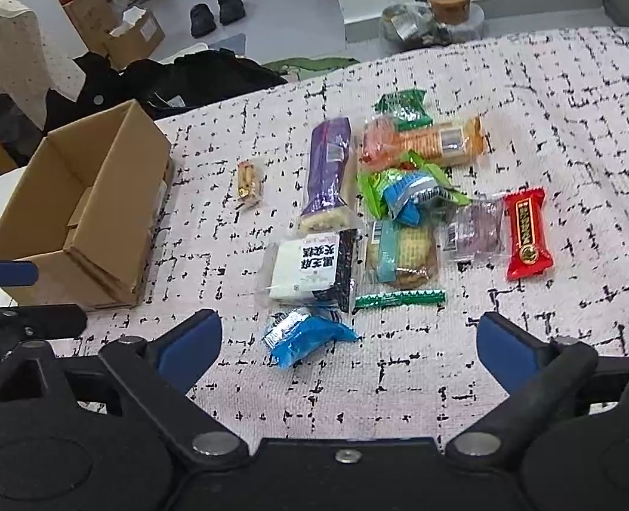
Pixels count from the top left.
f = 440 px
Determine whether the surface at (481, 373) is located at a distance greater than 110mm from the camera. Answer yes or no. Yes.
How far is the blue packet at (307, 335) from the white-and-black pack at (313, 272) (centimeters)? 5.0cm.
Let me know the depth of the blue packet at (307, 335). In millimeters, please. 296mm.
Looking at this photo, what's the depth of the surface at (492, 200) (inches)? 12.4in.
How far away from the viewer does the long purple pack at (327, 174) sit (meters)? 0.371m.
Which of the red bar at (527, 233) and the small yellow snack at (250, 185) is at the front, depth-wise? The red bar.
